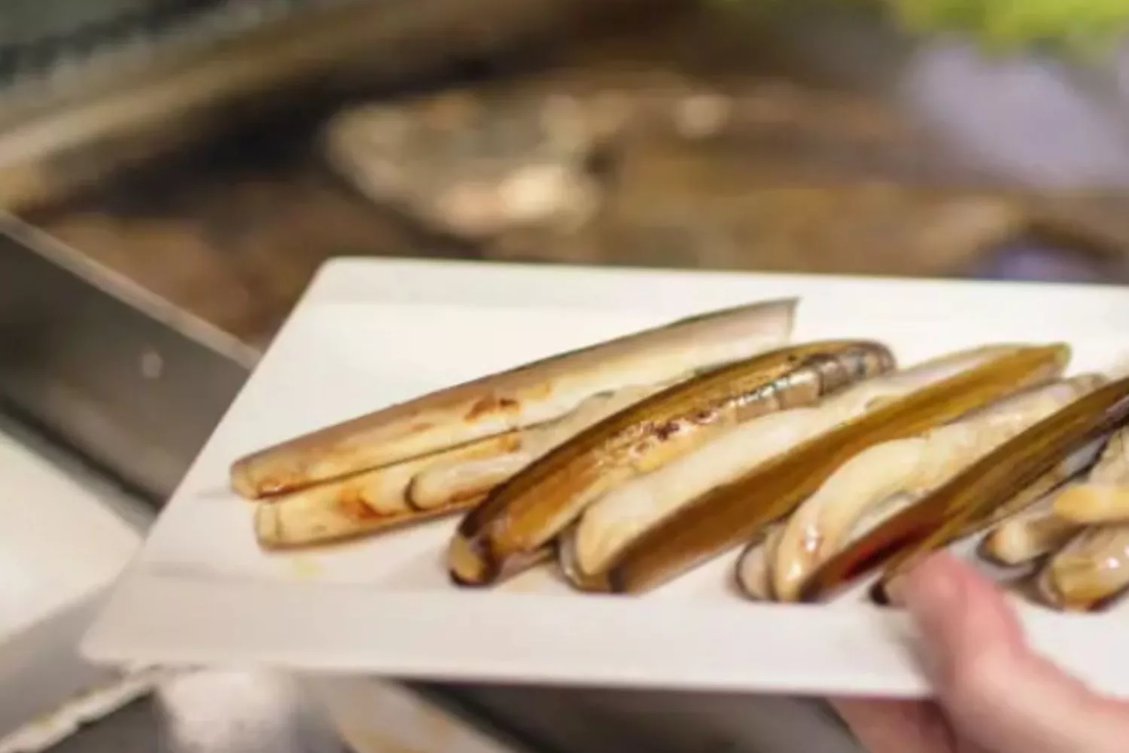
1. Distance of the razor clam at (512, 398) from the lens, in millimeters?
It's roughly 456 mm from the lens.
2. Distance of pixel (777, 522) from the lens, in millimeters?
It's roughly 425 mm from the lens.
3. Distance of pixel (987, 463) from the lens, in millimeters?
It's roughly 426 mm from the lens.
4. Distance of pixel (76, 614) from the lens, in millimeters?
It's roughly 479 mm from the lens.
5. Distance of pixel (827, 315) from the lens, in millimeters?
It's roughly 496 mm from the lens.
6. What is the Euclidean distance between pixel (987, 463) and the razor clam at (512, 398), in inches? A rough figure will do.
About 4 in apart.
